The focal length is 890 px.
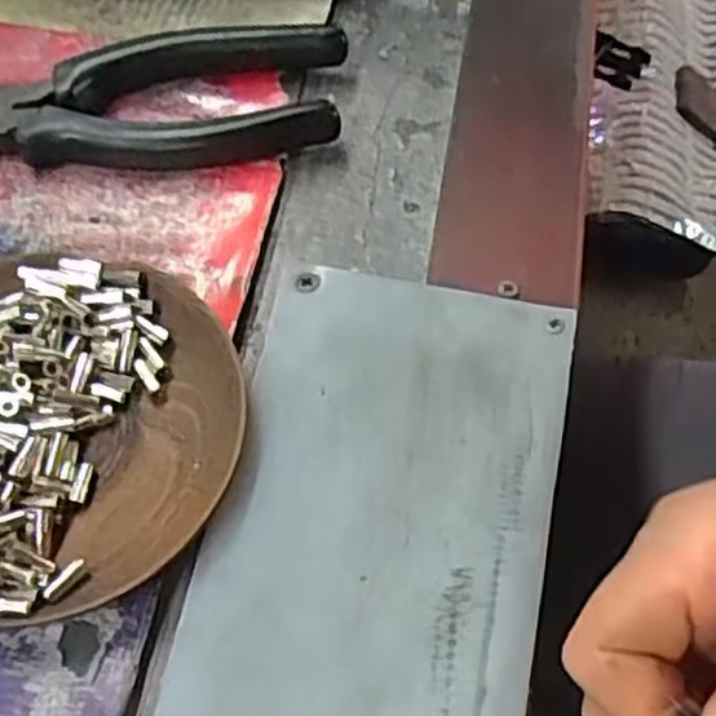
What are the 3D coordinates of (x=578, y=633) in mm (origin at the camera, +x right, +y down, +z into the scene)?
(52, 66, 205)

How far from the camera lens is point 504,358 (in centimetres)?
27.5

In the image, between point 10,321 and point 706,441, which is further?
point 706,441

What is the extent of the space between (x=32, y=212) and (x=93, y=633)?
0.152m

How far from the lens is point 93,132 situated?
316 millimetres

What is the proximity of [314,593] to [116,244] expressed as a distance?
143 millimetres

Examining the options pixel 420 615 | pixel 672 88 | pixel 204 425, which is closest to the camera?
pixel 420 615

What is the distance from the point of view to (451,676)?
224mm

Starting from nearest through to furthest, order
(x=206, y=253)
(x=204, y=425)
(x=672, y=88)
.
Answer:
(x=204, y=425)
(x=206, y=253)
(x=672, y=88)

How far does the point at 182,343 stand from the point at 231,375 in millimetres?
21

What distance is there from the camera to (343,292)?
0.946 ft

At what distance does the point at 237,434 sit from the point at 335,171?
11.9 cm

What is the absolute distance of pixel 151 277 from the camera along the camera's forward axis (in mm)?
281

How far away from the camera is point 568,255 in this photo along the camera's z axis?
0.992ft

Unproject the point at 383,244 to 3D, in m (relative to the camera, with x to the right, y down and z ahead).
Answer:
(0.009, -0.038, 0.311)

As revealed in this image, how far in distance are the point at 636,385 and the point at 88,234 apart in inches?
9.93

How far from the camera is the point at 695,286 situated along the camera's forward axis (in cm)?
107.2

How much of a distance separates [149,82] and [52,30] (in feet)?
0.168

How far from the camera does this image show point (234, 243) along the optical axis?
1.003 ft

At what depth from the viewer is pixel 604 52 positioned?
53.5 centimetres

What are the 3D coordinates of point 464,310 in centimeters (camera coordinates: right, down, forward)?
(3.4, -1.4, 28.5)

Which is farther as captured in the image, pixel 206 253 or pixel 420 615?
pixel 206 253

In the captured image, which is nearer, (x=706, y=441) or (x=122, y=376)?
(x=122, y=376)
